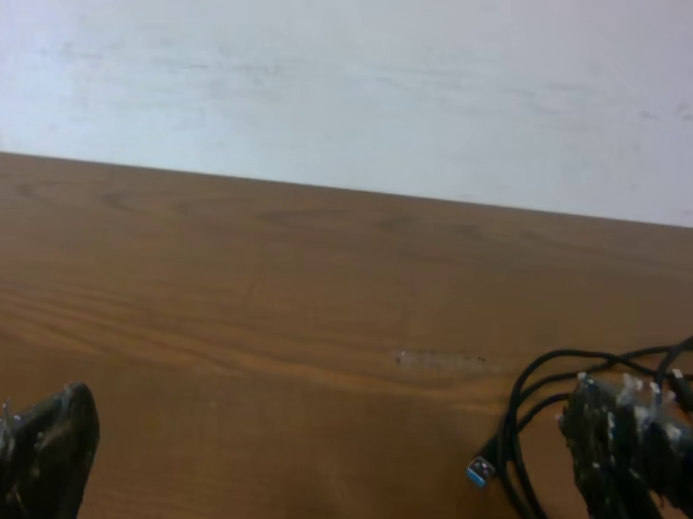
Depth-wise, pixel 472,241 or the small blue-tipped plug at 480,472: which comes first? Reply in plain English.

The closer one is the small blue-tipped plug at 480,472.

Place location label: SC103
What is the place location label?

SC103

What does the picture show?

It shows a gripper's dark fingers over a brown wooden surface with a coiled black cable on the right.

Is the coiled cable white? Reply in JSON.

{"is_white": false, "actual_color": "black"}

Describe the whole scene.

A brown wood-grain surface fills most of the view, with a pale, slightly scuffed surface beyond its edge. A looped black cable with a blue-ended connector lies at the lower right. Dark, worn gripper fingers show at the bottom left and bottom right.

